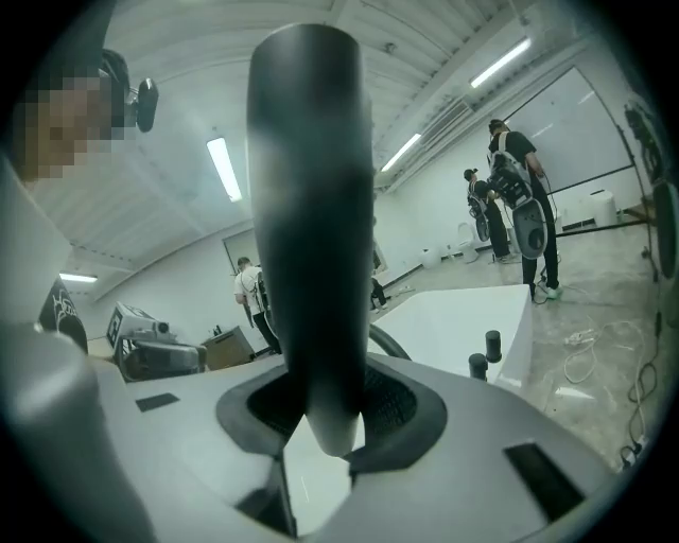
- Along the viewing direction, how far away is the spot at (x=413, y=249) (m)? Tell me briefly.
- The spot at (x=413, y=249) has a depth from the camera of 4.310 m.
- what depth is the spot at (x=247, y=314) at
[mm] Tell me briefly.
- The distance from the camera to the spot at (x=247, y=314) is 2770 mm.
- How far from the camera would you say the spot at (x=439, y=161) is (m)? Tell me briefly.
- The spot at (x=439, y=161) has a depth from the camera of 2.843 m.
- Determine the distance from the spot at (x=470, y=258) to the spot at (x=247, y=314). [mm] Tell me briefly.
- The Euclidean distance from the spot at (x=470, y=258) to the spot at (x=247, y=314) measures 4497 mm.
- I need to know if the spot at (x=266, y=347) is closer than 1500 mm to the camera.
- No.
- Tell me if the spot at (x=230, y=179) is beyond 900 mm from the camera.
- Yes.
